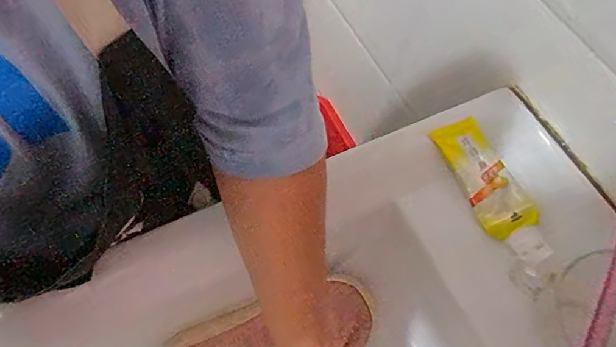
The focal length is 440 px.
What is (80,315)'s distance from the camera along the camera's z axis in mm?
420

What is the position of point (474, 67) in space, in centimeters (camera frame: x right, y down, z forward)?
(21.2, -13.5, 58.0)

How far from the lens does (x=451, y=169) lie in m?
0.463

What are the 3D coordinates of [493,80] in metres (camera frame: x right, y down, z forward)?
(0.226, -0.113, 0.555)

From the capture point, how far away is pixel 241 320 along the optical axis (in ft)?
1.504

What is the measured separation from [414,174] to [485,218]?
8.2 cm

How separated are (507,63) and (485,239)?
0.697ft

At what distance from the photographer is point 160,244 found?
45.5 cm

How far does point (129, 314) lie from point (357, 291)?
0.246 meters

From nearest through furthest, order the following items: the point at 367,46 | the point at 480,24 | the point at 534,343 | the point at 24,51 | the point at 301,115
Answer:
the point at 24,51, the point at 301,115, the point at 534,343, the point at 480,24, the point at 367,46

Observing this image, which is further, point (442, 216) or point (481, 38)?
point (481, 38)

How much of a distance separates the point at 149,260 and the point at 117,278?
0.121 ft

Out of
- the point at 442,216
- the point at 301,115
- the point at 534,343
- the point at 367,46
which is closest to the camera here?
the point at 301,115

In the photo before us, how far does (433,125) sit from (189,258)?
296 millimetres

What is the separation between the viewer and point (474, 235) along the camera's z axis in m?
0.436

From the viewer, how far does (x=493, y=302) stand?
407mm

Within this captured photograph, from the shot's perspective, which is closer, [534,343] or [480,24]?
[534,343]

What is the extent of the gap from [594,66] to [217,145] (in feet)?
1.136

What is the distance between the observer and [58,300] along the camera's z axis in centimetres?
41.1

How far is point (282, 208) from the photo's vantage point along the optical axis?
328 millimetres

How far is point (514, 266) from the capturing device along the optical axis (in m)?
0.413

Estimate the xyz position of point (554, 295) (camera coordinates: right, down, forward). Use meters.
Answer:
(0.211, 0.105, 0.388)

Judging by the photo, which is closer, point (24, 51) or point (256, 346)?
point (24, 51)
